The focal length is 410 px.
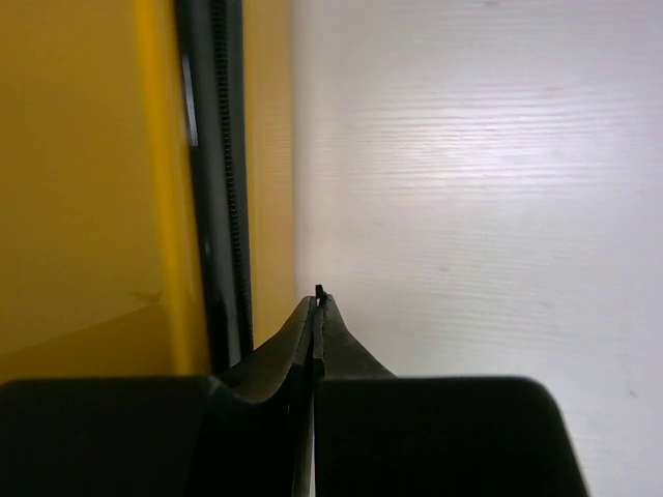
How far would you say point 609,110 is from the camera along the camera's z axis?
0.22 m

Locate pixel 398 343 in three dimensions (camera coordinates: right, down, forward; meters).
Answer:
(0.040, 0.056, 0.250)

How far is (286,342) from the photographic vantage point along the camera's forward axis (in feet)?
0.32

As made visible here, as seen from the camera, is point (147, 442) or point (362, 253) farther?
point (362, 253)

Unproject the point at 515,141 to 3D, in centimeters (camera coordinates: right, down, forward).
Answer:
(10.4, -6.3, 23.3)

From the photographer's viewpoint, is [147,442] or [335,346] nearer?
[147,442]

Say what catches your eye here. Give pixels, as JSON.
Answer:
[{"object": "black zipper track", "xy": [223, 177]}]

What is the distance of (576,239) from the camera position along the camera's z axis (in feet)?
0.75

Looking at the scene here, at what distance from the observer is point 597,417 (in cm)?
23.3

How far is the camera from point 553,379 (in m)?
0.24

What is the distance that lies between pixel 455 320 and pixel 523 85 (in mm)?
141

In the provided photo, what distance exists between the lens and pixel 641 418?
229 mm

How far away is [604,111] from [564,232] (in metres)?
0.07

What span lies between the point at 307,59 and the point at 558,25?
14.4 centimetres

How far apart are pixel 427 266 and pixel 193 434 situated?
22.4cm

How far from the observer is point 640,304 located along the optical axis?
8.89 inches

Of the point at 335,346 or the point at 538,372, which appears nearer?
the point at 335,346

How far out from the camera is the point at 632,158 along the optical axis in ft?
0.73
